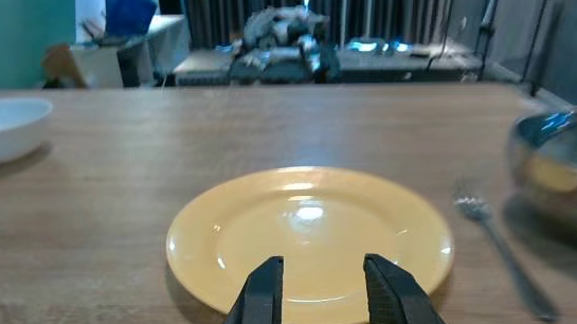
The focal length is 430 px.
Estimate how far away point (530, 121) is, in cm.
36.1
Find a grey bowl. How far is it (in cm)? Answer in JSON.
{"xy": [575, 200], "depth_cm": 29.4}
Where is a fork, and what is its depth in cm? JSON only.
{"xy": [469, 202], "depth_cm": 37.8}
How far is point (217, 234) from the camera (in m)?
0.329
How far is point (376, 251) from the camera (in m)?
0.307
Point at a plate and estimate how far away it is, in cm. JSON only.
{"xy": [321, 218], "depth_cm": 34.9}
